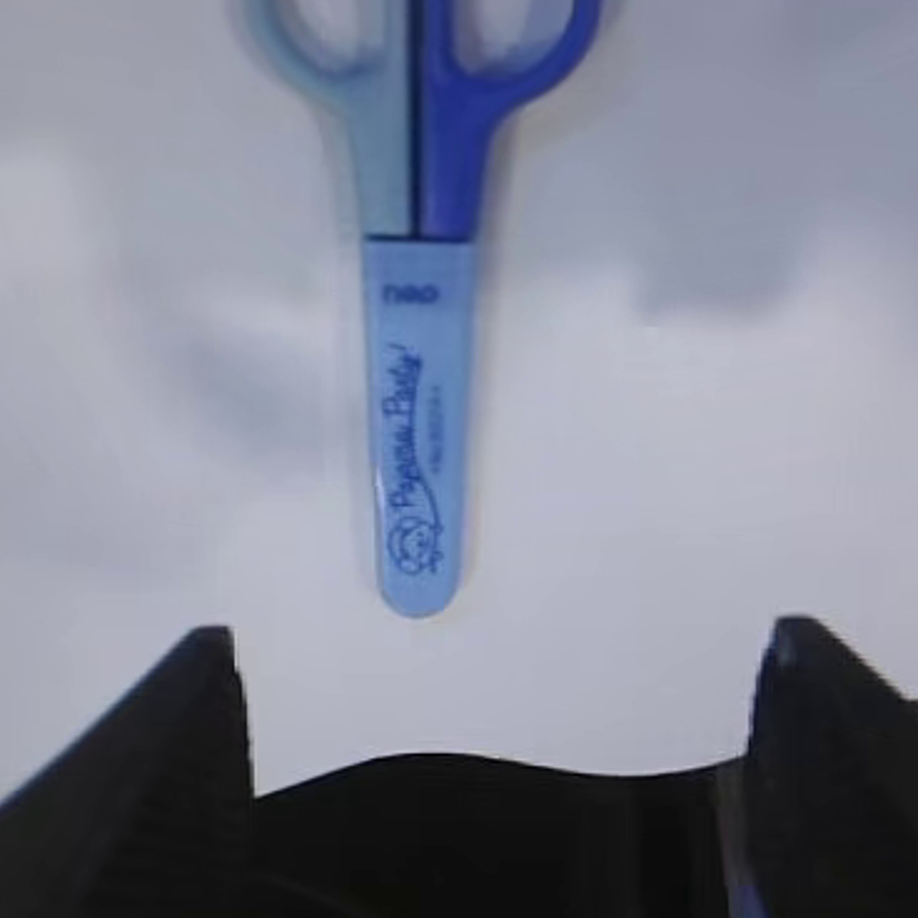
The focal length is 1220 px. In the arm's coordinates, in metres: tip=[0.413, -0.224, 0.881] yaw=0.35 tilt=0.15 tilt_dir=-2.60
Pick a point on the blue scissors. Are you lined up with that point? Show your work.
Blue scissors: at (427, 223)
Going straight down, the gripper lands at: (562, 319)
Error right in the image ~ -0.020 m
Error up in the image ~ 0.018 m
Image right, in the arm's axes = (cos(yaw), sin(yaw)) = (cos(0.35), sin(0.35)) = (0.939, 0.343)
Image up, in the arm's axes = (-sin(yaw), cos(yaw)) = (-0.343, 0.939)
Move = error right * image right + error up * image up = -0.020 * (0.939, 0.343) + 0.018 * (-0.343, 0.939) = (-0.025, 0.010) m
Target = tip + move = (0.413, -0.224) + (-0.025, 0.010) = (0.388, -0.214) m
Length of the move = sqrt((-0.025)**2 + 0.010**2) = 0.027 m
Lined up (within 0.02 m)? 0.027 >= 0.02, so no
